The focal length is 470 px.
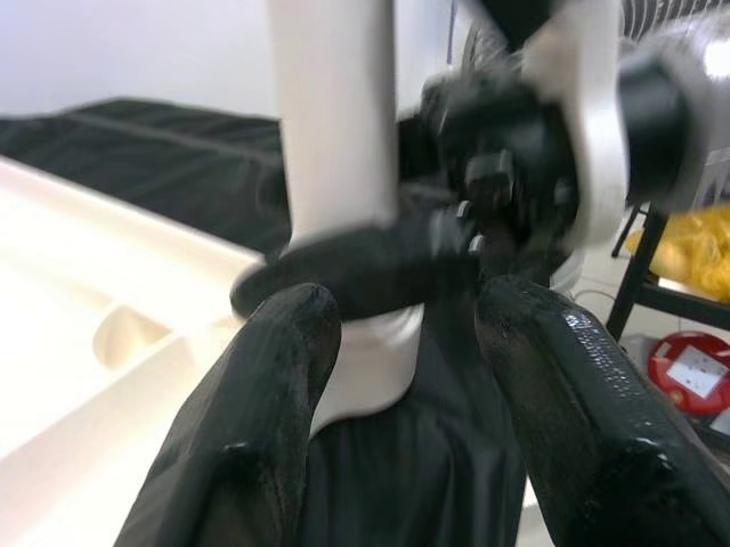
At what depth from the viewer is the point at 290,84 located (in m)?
0.136

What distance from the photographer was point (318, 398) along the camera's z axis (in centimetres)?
9.0

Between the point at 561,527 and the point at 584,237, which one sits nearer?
the point at 561,527

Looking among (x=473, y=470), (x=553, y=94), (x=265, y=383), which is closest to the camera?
(x=265, y=383)

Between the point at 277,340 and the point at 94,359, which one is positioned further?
the point at 94,359

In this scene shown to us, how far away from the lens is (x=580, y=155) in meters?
0.118

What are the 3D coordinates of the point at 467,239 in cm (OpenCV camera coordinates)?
(2.7, -1.0, 12.5)

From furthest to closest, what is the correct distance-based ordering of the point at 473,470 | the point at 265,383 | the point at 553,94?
1. the point at 473,470
2. the point at 553,94
3. the point at 265,383

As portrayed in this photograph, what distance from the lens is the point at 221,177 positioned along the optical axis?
1.386 feet

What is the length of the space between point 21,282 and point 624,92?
0.280 meters

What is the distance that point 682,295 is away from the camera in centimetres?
81.7

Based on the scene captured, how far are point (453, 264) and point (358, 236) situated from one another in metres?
0.028

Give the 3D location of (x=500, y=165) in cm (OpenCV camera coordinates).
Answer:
(3.4, -2.8, 11.9)

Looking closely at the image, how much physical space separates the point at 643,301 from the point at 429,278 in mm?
888

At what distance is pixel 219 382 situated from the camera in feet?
0.210

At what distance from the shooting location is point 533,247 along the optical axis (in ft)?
0.427

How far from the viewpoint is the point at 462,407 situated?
0.631 ft

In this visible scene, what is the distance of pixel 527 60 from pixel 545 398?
9.4 cm

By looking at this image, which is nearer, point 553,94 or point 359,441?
point 553,94

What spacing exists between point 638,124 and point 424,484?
13.2 centimetres

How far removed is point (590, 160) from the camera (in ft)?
0.382

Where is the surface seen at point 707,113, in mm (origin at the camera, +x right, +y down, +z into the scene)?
(90, -43, 123)

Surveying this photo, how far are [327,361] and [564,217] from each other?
0.248ft
